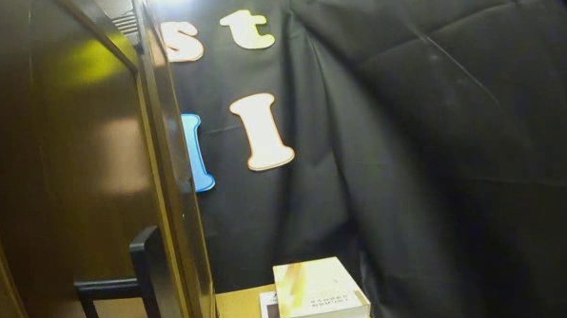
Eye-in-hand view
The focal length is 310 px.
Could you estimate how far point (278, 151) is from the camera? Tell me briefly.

Depth: 1125 mm.

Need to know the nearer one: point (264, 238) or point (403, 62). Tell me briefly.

The nearer one is point (403, 62).

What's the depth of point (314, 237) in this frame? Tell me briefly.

Point (314, 237) sits about 1084 mm away.

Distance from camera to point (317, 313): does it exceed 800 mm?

no

